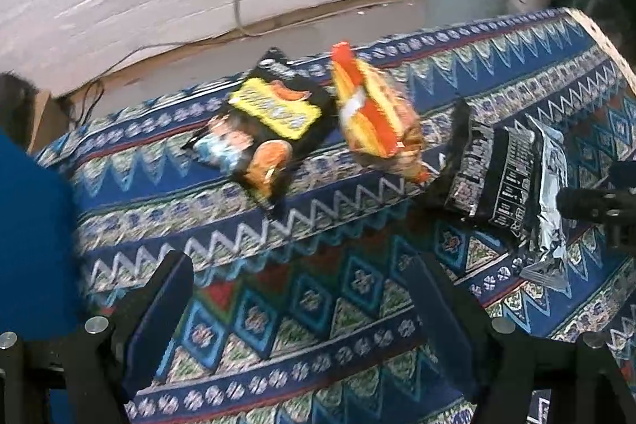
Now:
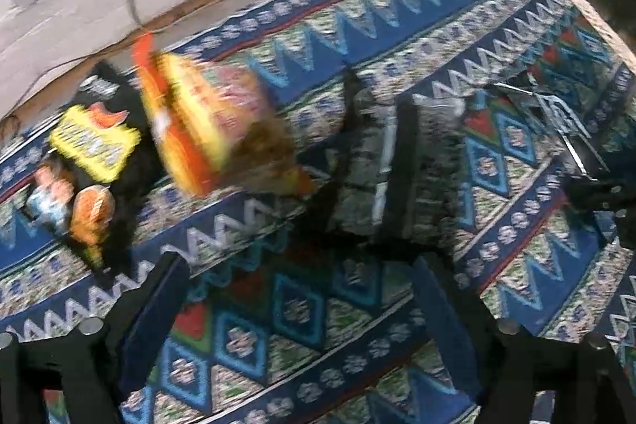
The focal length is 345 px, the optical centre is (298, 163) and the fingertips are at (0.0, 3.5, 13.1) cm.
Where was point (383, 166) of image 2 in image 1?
[484, 167]
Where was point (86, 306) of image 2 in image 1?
[231, 239]
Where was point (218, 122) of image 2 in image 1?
[396, 113]
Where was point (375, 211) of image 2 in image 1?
[475, 197]
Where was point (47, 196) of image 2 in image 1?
[221, 142]
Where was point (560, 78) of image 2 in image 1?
[604, 133]
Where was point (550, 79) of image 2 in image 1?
[597, 133]
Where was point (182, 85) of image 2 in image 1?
[373, 83]
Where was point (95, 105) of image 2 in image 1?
[275, 81]
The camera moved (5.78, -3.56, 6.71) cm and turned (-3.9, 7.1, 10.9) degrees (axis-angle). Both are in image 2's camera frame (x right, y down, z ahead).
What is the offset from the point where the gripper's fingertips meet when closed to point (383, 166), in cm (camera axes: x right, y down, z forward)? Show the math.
Same point in image 1: (484, 167)
Lens distortion: too large to triangulate
Depth ~ 15.7 cm
Right of the camera = (x - centre x) * depth / focal length = (383 - 298) * 15.7 / 345 = 3.9 cm
Down from the camera = (y - centre y) * depth / focal length = (166 - 163) * 15.7 / 345 = 0.1 cm
From the fingertips = (right, down, depth) - fingertips = (3.9, 0.1, 15.7) - (0.0, 3.5, 13.1) = (3.9, -3.4, 2.6) cm
Between the fingers? no
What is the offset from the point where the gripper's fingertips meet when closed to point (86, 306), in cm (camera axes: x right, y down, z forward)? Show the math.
Same point in image 1: (231, 239)
Lens distortion: too large to triangulate
Depth ~ 15.8 cm
Right of the camera ~ -12.3 cm
Down from the camera ~ 8.3 cm
From the fingertips = (right, down, depth) - fingertips = (-12.3, 8.3, 15.8) - (0.0, 3.5, 13.1) = (-12.3, 4.8, 2.7) cm
Between the fingers? no
